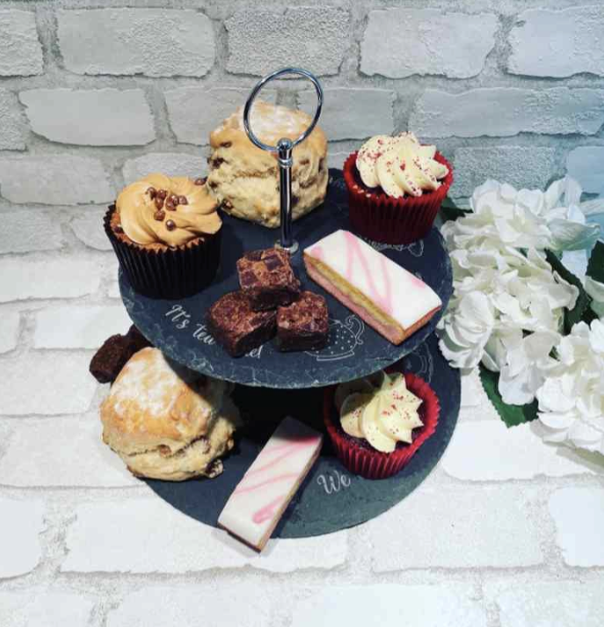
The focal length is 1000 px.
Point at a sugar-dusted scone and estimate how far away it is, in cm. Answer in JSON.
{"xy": [168, 419], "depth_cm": 64.4}
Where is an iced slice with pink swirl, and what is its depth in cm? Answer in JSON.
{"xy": [271, 482], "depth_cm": 66.0}
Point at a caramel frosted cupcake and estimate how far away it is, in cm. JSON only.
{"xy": [166, 235], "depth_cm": 61.4}
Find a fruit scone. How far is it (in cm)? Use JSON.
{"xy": [260, 166], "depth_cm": 65.1}
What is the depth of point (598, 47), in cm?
72.4
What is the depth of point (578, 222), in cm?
70.6
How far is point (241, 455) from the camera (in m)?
0.71
